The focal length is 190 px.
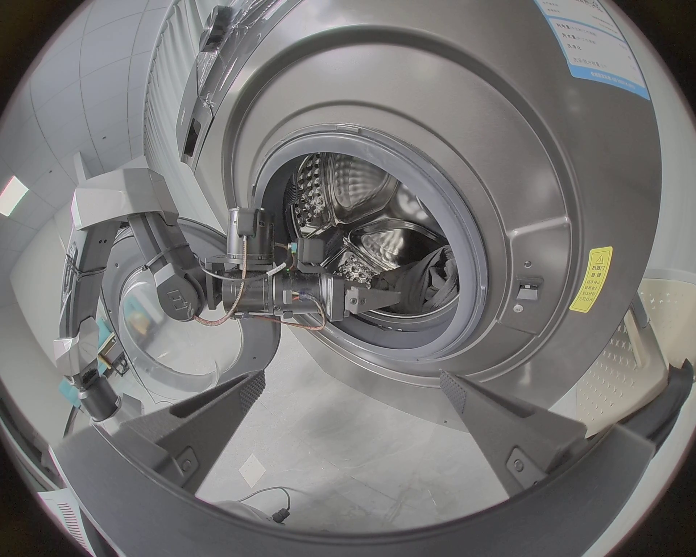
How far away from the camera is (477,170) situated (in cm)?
9.6

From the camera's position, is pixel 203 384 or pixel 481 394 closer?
pixel 481 394

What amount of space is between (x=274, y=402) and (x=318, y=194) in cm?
76.1

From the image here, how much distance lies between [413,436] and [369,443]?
0.12 metres

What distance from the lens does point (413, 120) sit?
98 mm

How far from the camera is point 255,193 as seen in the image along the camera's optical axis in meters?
0.23

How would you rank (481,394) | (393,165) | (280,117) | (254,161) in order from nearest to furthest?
(481,394)
(393,165)
(280,117)
(254,161)

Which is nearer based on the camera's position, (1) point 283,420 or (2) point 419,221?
(2) point 419,221

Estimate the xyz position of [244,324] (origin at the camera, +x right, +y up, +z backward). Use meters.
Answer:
(-0.221, -0.096, -0.362)

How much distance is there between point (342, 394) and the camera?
22.78 inches

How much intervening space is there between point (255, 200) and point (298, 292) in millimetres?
148

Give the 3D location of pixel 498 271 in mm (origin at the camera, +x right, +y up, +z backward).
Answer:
(117, 5, -125)

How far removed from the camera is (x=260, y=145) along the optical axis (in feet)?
0.59

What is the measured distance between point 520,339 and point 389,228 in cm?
39.6

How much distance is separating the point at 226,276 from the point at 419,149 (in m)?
0.22

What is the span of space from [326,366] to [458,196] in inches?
23.17

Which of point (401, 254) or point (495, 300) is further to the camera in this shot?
point (401, 254)

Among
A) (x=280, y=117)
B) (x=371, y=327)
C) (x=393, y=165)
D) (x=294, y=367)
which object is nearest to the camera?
(x=393, y=165)

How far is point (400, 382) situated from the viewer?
0.34 meters

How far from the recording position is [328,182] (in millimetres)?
500

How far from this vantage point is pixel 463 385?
0.248ft

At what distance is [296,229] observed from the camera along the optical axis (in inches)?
13.99

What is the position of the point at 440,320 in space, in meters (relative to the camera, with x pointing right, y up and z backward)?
(0.135, -0.062, -0.261)
